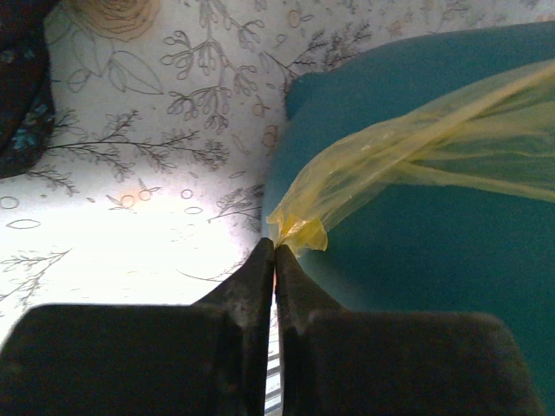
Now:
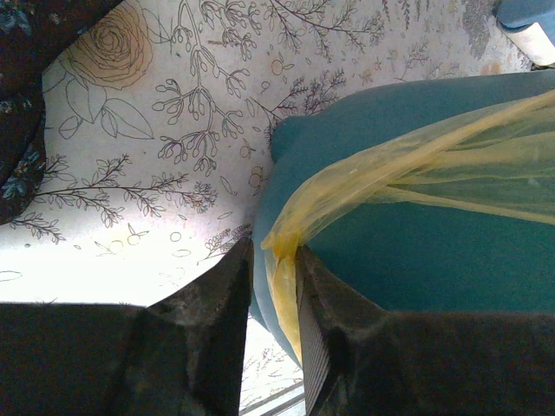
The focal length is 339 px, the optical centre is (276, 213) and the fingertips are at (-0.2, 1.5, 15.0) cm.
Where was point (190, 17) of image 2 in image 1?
out of view
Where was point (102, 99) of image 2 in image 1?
[109, 51]
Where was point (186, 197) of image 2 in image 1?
[196, 154]
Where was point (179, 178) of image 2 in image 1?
[189, 135]
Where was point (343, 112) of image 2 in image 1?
[366, 70]
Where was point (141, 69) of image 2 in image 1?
[148, 20]
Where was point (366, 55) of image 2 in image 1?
[396, 5]
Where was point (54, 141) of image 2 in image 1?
[62, 95]
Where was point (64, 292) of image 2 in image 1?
[80, 244]
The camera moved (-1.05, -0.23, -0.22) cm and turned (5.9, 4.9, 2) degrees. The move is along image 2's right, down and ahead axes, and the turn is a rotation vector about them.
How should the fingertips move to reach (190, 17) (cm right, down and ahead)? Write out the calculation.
In image 1: out of view, so can't triangulate
Estimated depth: about 16.0 cm
Right of the camera: about -4.1 cm
Down from the camera: about -9.4 cm
Offset = (right, down, depth) - fingertips = (-4.1, -9.4, 16.0) - (-0.2, 1.5, 15.0) = (-3.9, -10.9, 1.0) cm
Would the fingertips close on that exact spot? no
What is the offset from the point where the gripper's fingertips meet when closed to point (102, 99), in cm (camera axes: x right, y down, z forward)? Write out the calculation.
In image 1: (109, 51)
Lens distortion: small
With the camera's turn undone = (109, 51) rotated by (-5.9, -4.9, -2) degrees = (74, 92)
Parallax in x = 74 - 102 = -28 px
Pixels from centre = 74 - 276 = -202 px
Depth = (focal length * move right - pixels from centre * move ahead) / parallax = (339 * (-1.05) - (-202) * (-0.22)) / (-28) = (-355.95 - 44.44) / (-28) = -400.39 / (-28) = 14.3 cm
Right of the camera = (x - centre x) * depth / focal length = (102 - 276) * 14.3 / 339 = -7.3 cm
Down from the camera = (y - centre y) * depth / focal length = (99 - 213) * 14.3 / 339 = -4.8 cm
Offset = (right, down, depth) - fingertips = (-7.3, -4.8, 14.3) - (-0.2, 1.5, 15.0) = (-7.1, -6.3, -0.7) cm
Would the fingertips close on that exact spot? no
